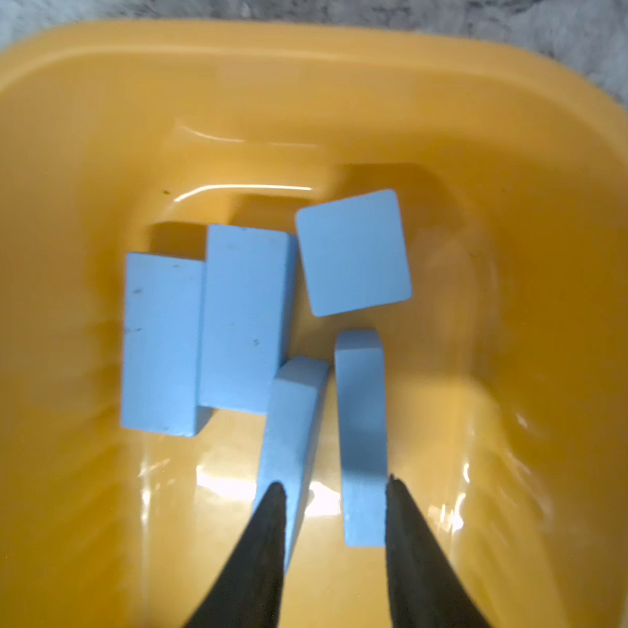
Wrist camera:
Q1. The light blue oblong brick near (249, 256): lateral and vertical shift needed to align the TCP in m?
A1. 0.030 meters to the left / 0.049 meters up

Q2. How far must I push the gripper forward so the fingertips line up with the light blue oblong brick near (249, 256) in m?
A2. 0.049 meters

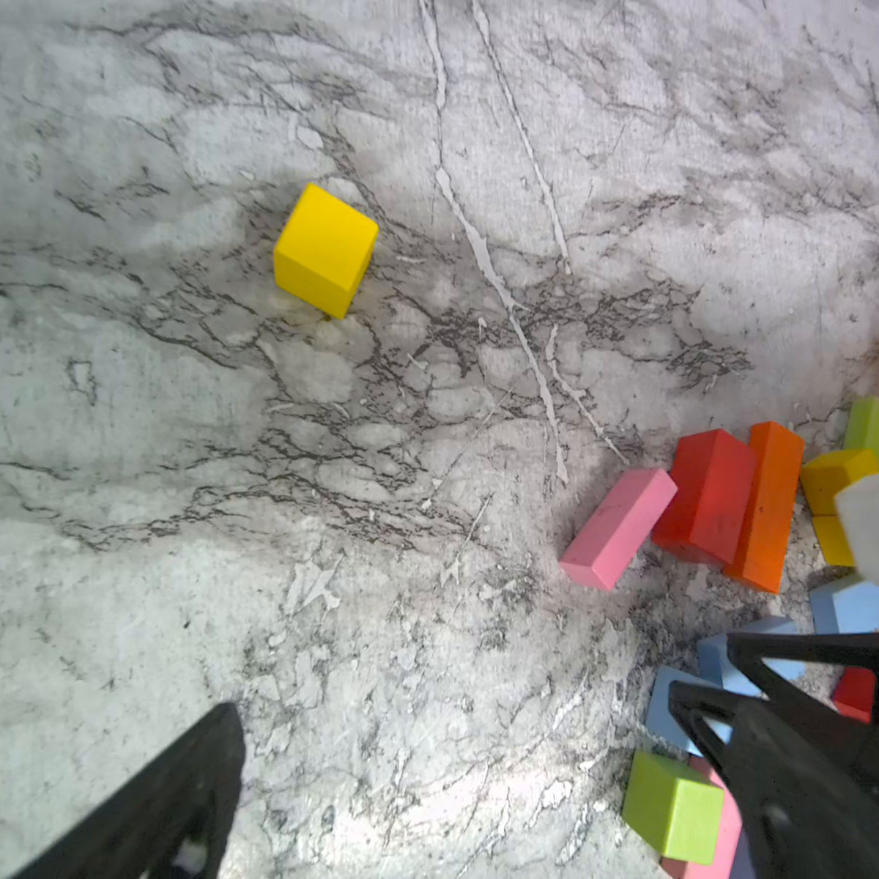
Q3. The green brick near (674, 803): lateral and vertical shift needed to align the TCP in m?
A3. 0.084 meters to the right / 0.136 meters down

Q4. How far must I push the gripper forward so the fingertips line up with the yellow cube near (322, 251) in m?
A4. 0.129 meters

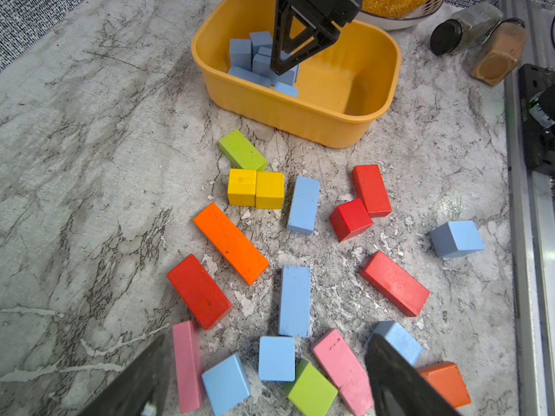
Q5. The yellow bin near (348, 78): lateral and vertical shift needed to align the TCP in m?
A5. 0.123 meters to the right / 0.083 meters up

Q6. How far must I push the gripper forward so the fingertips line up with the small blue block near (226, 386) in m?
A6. 0.047 meters

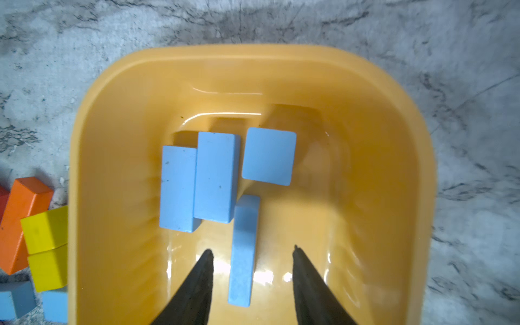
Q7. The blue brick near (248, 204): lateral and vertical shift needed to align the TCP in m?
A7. 0.004 meters to the left / 0.009 meters up

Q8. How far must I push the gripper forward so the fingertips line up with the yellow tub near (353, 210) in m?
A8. 0.029 meters

